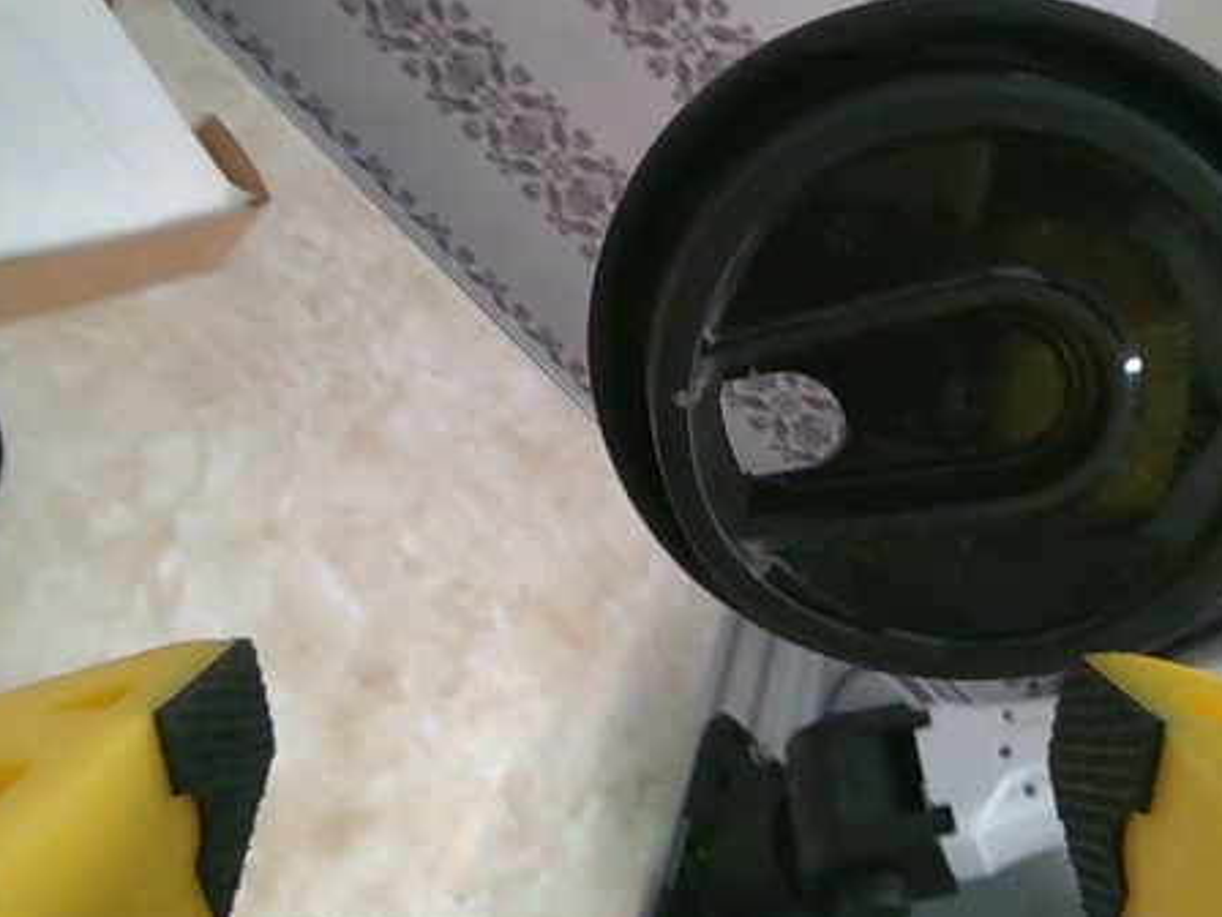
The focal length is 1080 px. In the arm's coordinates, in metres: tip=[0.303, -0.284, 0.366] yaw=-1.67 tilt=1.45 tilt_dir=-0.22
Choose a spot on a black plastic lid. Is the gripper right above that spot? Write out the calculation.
Black plastic lid: at (972, 328)
Going straight down, the gripper lands: below the image
Gap right in the image: about 0.019 m
Gap up in the image: about 0.041 m
Image right, in the arm's axes = (cos(yaw), sin(yaw)) = (cos(-1.67), sin(-1.67)) = (-0.099, -0.995)
Image up, in the arm's axes = (-sin(yaw), cos(yaw)) = (0.995, -0.099)
Move = gap right * image right + gap up * image up = 0.019 * (-0.099, -0.995) + 0.041 * (0.995, -0.099) = (0.039, -0.023) m
Goal = tip + move = (0.303, -0.284) + (0.039, -0.023) = (0.342, -0.307) m
Distance to move = sqrt(0.039^2 + (-0.023)^2) = 0.045 m
Lined up (within 0.02 m)? 0.045 >= 0.02, so no
